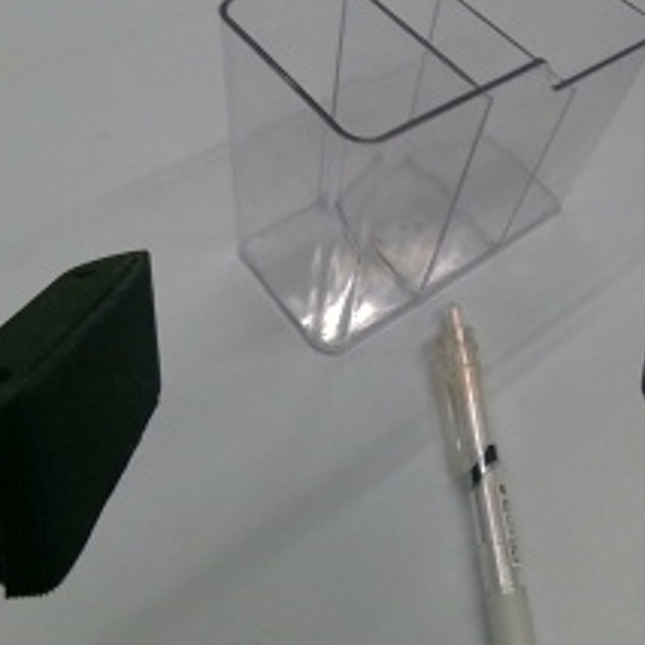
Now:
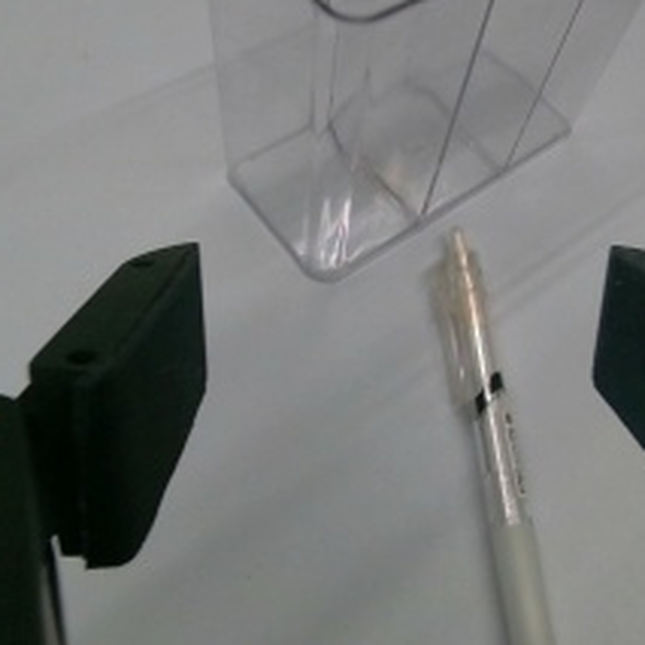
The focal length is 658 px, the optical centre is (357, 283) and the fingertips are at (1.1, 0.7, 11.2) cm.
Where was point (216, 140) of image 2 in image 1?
[229, 218]
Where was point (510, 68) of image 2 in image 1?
[507, 151]
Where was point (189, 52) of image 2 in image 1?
[204, 129]
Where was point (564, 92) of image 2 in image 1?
[555, 175]
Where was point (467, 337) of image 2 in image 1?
[463, 410]
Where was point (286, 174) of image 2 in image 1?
[293, 249]
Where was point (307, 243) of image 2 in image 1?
[312, 317]
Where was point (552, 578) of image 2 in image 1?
out of view
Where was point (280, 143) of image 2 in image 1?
[288, 220]
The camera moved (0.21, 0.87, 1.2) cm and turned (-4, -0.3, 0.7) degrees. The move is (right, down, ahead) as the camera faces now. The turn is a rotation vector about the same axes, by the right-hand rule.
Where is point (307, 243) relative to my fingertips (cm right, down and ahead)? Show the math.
Same point in image 1: (312, 317)
Lens distortion: small
Without the rotation = (312, 317) rotated by (4, 0.3, -0.7) degrees = (316, 272)
Parallax in y = 272 - 243 = 29 px
Pixels from centre = 272 - 283 = -11 px
Depth = (focal length · move down - pixels from centre · move ahead) / parallax = (658 · 0.87 - (-11) · 1.2) / 29 = (572.46 - (-13.2)) / 29 = 585.66 / 29 = 20.2 cm
Right of the camera = (x - centre x) · depth / focal length = (307 - 357) · 20.2 / 658 = -1.5 cm
Down from the camera = (y - centre y) · depth / focal length = (243 - 283) · 20.2 / 658 = -1.2 cm
Offset = (right, down, depth) - fingertips = (-1.5, -1.2, 20.2) - (1.1, 0.7, 11.2) = (-2.6, -1.9, 9.0) cm
Is that point where the fingertips would close? no
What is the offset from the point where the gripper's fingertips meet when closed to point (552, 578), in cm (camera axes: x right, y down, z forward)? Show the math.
Same point in image 1: out of view, so can't triangulate
Depth by eye ≈ 17.6 cm
Right of the camera = (x - centre x) · depth / focal length = (552 - 357) · 17.6 / 658 = 5.2 cm
Down from the camera = (y - centre y) · depth / focal length = (578 - 283) · 17.6 / 658 = 7.9 cm
Offset = (right, down, depth) - fingertips = (5.2, 7.9, 17.6) - (1.1, 0.7, 11.2) = (4.1, 7.2, 6.4) cm
Is that point where the fingertips would close? no
